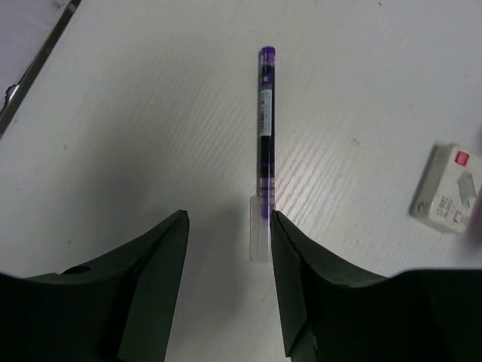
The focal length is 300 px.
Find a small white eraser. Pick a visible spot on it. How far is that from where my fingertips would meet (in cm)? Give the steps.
Where the fingertips would meet: at (228, 218), depth ≈ 14.9 cm
Small white eraser: at (444, 204), depth ≈ 19.2 cm
Forward = object depth - fingertip depth = 19.2 - 14.9 = 4.3 cm
Right of the fingertips ≈ 14.0 cm
Down from the fingertips ≈ -0.4 cm
Distance = sqrt(forward^2 + right^2 + down^2) = sqrt(4.3^2 + 14.0^2 + (-0.4)^2) = 14.7 cm
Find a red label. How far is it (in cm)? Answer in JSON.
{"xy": [462, 157], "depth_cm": 19.3}
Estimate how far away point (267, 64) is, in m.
0.19
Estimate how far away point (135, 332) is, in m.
0.08
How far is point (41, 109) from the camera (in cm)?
18.5
